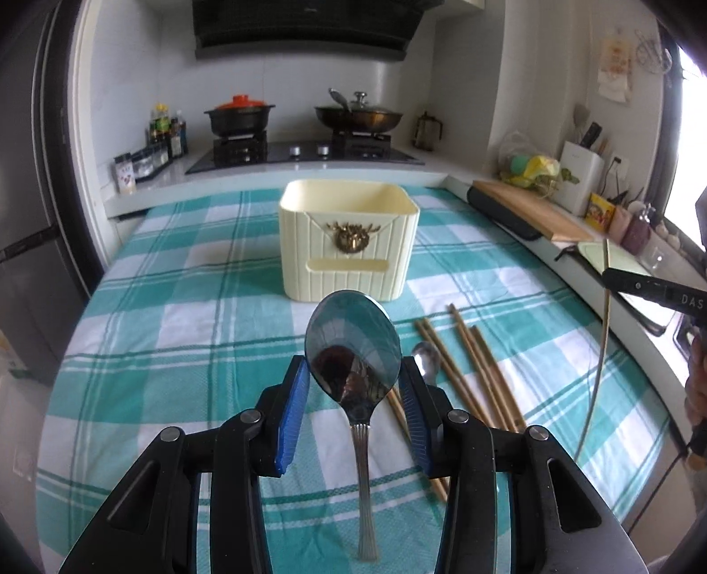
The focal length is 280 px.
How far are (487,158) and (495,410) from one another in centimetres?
94.2

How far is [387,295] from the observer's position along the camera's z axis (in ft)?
1.187

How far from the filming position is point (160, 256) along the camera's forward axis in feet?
1.368

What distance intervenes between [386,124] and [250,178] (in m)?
0.514

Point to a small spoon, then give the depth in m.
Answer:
[426,362], 0.274 m

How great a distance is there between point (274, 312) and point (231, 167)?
1.875ft

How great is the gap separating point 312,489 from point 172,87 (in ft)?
4.542

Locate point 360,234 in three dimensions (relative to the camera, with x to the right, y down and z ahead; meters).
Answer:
(0.008, -0.057, 0.299)

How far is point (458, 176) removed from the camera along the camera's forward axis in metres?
0.772

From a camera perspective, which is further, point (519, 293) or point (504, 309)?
point (519, 293)

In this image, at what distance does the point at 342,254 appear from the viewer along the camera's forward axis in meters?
0.314

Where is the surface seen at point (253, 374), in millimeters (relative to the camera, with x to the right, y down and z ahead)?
(-103, 89, 261)

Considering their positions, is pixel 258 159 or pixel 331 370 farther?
pixel 258 159

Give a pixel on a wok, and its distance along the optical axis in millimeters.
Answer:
(359, 115), 767 millimeters

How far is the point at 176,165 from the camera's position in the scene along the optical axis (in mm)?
757

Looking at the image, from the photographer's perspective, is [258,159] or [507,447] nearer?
[507,447]

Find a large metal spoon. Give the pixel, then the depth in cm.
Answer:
[351,342], 11.0 cm

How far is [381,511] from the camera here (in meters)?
0.164

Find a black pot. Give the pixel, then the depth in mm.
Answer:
(239, 115), 704 mm

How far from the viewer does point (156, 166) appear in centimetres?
68.7

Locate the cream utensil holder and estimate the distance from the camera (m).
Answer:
(349, 248), 0.306 m

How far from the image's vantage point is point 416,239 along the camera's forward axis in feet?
1.715
